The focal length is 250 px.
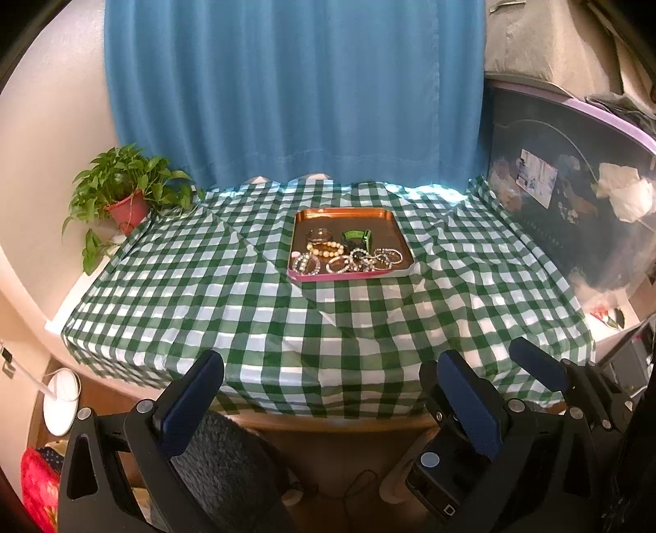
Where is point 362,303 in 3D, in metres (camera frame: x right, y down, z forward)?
(0.057, 0.044, 0.429)

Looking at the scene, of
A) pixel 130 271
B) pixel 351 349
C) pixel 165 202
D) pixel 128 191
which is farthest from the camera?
pixel 165 202

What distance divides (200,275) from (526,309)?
68.1 centimetres

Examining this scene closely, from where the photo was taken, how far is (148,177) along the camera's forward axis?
54.6 cm

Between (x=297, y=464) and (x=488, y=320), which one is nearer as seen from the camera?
(x=488, y=320)

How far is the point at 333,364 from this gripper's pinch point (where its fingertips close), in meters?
0.233

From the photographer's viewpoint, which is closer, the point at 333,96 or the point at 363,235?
the point at 363,235

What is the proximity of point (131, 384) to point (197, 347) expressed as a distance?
281 mm

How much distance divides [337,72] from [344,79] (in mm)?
29

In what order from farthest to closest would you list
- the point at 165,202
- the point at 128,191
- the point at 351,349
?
1. the point at 165,202
2. the point at 128,191
3. the point at 351,349

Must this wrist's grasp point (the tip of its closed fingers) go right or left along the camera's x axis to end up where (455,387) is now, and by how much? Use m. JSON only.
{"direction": "right", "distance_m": 0.052}

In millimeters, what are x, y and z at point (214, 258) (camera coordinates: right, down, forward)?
(-261, -42, 531)

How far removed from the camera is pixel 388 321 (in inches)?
15.72

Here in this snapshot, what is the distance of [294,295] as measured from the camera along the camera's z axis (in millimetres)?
446

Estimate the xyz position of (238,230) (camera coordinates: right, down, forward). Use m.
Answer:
(-0.233, -0.121, 0.611)

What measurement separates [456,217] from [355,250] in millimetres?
356

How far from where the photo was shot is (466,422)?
74mm

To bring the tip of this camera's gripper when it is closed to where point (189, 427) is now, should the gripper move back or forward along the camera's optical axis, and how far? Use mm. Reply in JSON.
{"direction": "back", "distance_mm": 57}

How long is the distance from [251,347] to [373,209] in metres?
0.461

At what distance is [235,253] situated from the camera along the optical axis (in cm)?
53.9

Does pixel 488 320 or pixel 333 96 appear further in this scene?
pixel 333 96

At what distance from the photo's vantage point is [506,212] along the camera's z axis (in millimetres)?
590

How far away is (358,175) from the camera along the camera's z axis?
72.8 centimetres

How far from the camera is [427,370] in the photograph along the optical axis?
4.92 inches

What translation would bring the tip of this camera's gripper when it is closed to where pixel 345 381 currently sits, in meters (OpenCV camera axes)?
(0.022, 0.108, 0.195)

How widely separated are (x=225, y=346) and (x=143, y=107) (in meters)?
0.811

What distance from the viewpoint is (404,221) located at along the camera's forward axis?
2.034 ft
